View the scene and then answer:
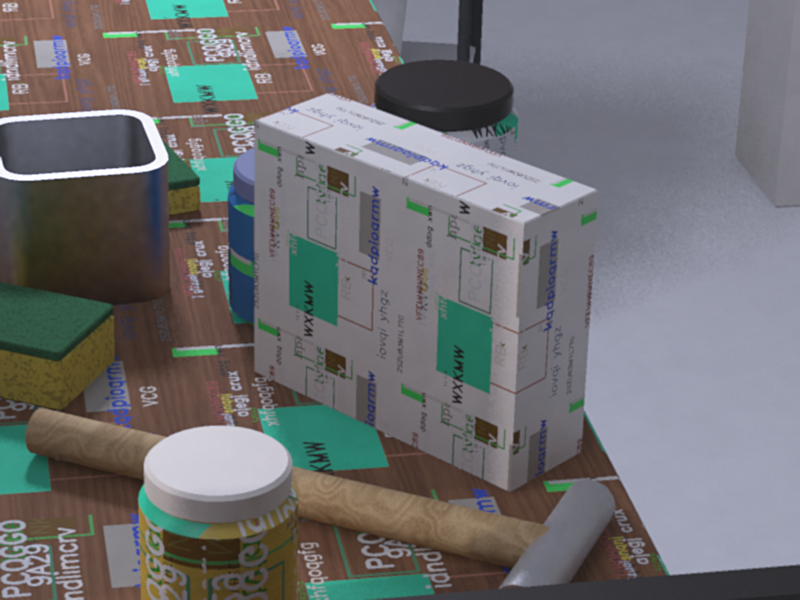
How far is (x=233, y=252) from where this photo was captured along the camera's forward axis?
1.457m

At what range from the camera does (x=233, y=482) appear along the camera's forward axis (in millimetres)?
1107

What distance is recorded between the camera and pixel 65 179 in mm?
1449

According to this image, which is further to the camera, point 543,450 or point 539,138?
point 539,138

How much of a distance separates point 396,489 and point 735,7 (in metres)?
3.317

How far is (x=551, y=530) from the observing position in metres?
1.219

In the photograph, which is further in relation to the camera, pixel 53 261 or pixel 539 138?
pixel 539 138

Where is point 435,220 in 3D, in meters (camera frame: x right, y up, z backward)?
(0.019, 0.042, -1.275)

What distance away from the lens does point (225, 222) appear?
160.6cm

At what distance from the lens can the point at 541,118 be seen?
3.981 metres

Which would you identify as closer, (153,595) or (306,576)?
(153,595)

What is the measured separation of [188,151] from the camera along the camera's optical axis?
171.3 cm

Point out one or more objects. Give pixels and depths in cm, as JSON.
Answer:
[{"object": "bin", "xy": [85, 211], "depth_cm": 146.1}, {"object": "hammer", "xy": [374, 505], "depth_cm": 124.5}]

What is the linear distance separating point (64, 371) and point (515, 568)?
0.311 meters

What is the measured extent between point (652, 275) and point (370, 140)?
2164 millimetres

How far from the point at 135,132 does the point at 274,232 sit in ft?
0.694

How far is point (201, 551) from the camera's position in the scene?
110.4cm

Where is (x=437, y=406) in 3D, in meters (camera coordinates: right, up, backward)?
(0.020, -0.058, -1.320)
